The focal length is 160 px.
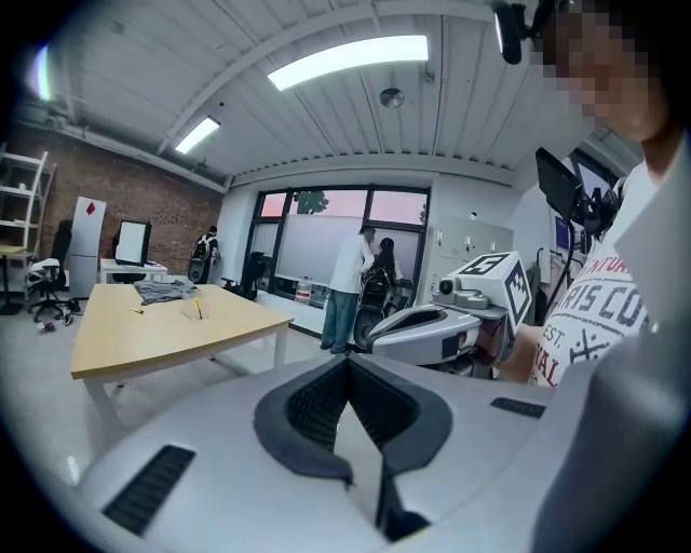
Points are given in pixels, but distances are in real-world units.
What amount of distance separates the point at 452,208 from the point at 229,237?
4.493m

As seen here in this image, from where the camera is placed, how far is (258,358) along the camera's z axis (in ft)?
5.318

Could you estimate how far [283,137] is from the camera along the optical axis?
6.625 feet

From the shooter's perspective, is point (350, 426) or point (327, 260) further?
point (327, 260)

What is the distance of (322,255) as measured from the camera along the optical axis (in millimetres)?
2936

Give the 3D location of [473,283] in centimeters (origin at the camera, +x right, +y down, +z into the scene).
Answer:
(13.3, 0.8, 14.4)

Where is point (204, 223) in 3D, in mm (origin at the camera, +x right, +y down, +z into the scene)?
(-3561, -1333, 3291)

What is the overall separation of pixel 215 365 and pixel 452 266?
2.602 m

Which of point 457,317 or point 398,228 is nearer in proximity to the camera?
point 457,317

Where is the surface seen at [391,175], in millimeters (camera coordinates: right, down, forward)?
(715, -1544, 2243)

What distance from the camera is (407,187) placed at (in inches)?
96.10

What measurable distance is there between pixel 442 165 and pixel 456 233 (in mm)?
1229

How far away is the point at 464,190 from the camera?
6.163 feet

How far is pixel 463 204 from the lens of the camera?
74.49 inches

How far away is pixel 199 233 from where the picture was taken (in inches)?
126.94

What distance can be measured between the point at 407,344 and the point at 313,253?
9.769 ft

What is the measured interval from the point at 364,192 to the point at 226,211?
349.4 cm

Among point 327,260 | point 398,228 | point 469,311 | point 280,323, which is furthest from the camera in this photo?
point 327,260

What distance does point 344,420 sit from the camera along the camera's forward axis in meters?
1.030

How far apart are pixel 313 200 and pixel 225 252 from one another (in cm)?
247.3

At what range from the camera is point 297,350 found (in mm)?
2029

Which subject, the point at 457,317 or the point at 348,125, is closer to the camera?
the point at 457,317

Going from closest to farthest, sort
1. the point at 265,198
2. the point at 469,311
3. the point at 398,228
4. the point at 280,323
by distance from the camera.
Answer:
the point at 469,311
the point at 280,323
the point at 398,228
the point at 265,198
